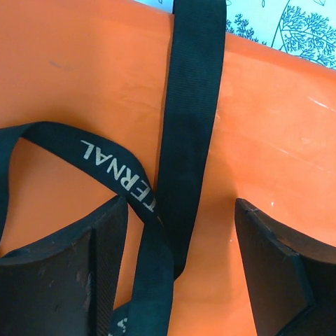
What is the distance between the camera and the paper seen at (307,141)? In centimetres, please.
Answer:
13.9 centimetres.
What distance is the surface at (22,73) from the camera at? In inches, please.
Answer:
5.6 inches.
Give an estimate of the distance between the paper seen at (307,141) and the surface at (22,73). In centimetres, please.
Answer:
15.0 centimetres.
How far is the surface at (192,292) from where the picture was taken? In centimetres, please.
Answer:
16.6 centimetres.
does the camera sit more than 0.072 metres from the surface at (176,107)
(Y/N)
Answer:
Y.
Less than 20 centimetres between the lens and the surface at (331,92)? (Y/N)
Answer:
Y.
